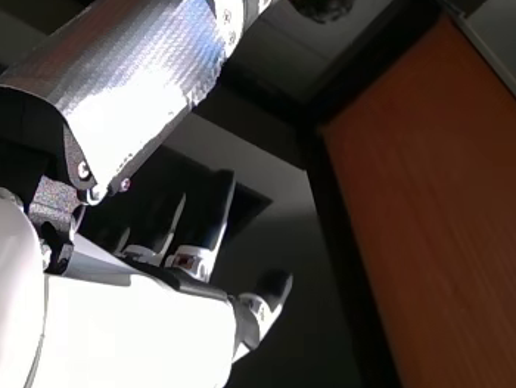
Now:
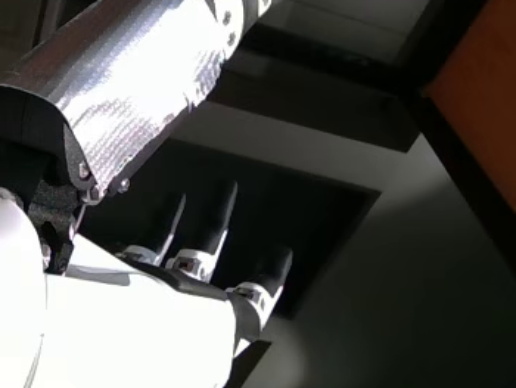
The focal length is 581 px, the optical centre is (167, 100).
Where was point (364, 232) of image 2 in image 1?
[249, 234]
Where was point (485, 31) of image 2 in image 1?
[383, 92]
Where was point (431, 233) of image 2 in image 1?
[308, 248]
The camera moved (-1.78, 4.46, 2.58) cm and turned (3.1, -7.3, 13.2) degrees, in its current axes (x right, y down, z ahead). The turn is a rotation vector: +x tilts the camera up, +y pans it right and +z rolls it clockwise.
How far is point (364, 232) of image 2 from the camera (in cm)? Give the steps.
In image 1: (249, 234)
Lens distortion: small
With the camera's turn undone = (249, 234) rotated by (-3.1, 7.3, -13.2) degrees = (361, 240)
Parallax in y = 240 − 232 = 8 px, too small to triangulate
Estimated depth ≈ 308.3 cm
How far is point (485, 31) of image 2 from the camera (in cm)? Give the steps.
In image 1: (383, 92)
Lens distortion: small
With the camera's turn undone = (383, 92) rotated by (-3.1, 7.3, -13.2) degrees = (466, 63)
Parallax in y = 63 − 31 = 32 px
Pixels from centre = 63 − 100 = -37 px
Depth = (focal length × move down − pixels from centre × move ahead) / parallax = (581 × 4.46 − (-37) × 2.58) / 32 = (2591.26 − (-95.46)) / 32 = 2686.72 / 32 = 84.0 cm
